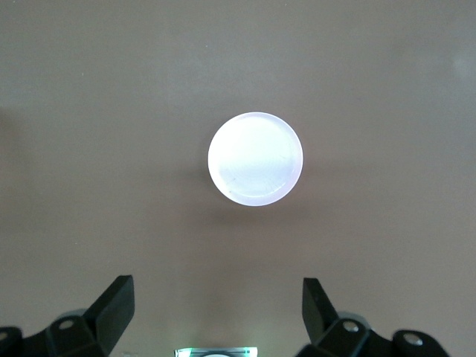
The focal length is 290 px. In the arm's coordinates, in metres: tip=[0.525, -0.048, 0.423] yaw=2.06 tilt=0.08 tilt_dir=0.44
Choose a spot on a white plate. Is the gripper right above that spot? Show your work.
White plate: pixel (255, 158)
Going straight down, the gripper lands at: (233, 168)
Offset right in the image ≈ 0.044 m
Offset up in the image ≈ 0.019 m
Image right, in the arm's axes = (cos(yaw), sin(yaw)) = (cos(2.06), sin(2.06)) = (-0.470, 0.883)
Image up, in the arm's axes = (-sin(yaw), cos(yaw)) = (-0.883, -0.470)
Move = offset right * image right + offset up * image up = 0.044 * (-0.470, 0.883) + 0.019 * (-0.883, -0.470) = (-0.037, 0.030) m
New position = tip + move = (0.525, -0.048) + (-0.037, 0.030) = (0.488, -0.018) m
Length of the move = sqrt((-0.037)^2 + 0.030^2) = 0.048 m
Lined up (within 0.02 m)? 0.048 >= 0.02, so no
